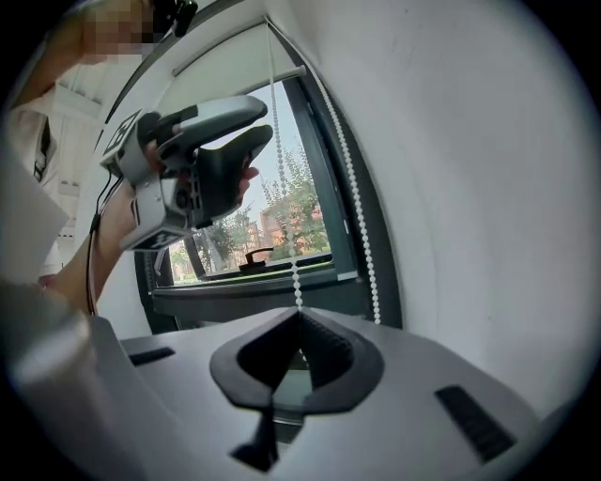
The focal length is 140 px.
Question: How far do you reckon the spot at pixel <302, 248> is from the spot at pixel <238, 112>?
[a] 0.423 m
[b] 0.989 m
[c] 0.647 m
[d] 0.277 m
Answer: a

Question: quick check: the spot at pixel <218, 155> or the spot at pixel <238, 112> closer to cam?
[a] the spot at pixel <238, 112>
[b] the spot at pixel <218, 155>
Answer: a

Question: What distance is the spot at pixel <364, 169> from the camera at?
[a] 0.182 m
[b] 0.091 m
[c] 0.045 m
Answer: a

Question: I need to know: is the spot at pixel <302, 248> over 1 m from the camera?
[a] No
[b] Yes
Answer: a

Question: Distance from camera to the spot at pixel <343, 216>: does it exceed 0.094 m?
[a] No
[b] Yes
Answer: b

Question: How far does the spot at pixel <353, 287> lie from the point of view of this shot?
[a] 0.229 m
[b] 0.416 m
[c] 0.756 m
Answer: a

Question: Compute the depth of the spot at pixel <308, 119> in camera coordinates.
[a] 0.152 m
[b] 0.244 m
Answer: b

